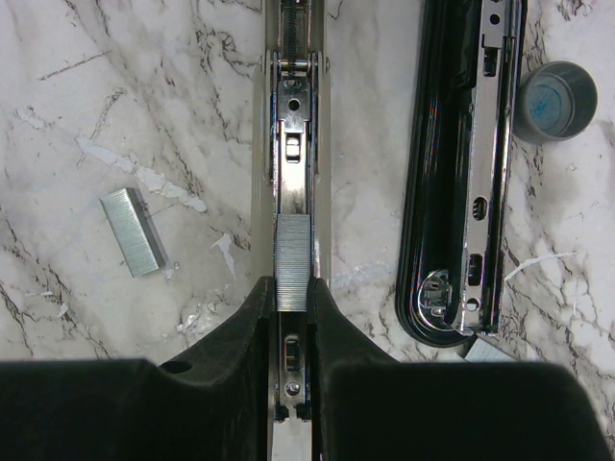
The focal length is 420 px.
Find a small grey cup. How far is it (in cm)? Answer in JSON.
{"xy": [555, 103], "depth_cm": 17.6}
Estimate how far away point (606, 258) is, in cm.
19.5
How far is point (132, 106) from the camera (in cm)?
17.6
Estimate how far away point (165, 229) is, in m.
0.182
